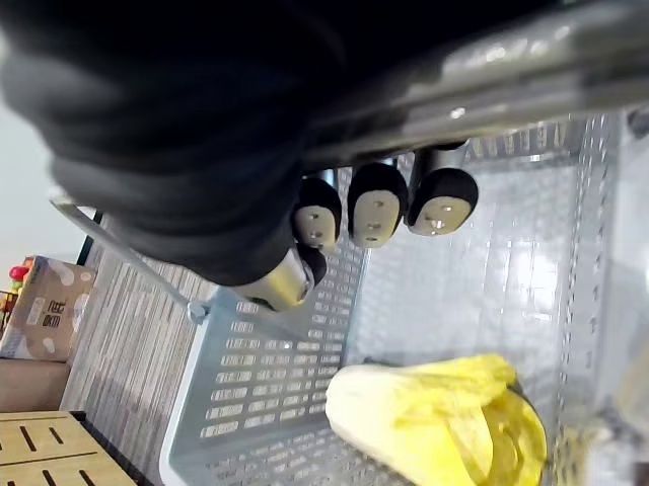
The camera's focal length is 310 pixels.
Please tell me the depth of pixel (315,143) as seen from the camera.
About 6 cm.
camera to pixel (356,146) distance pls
Roughly 6 cm from the viewpoint.
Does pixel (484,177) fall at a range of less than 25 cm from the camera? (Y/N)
N
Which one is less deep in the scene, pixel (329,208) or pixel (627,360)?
Pixel (329,208), by the look of it.
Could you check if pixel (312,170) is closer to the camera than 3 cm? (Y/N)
N
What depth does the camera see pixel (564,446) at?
20 cm from the camera.
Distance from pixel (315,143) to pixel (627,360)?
Around 23 cm.
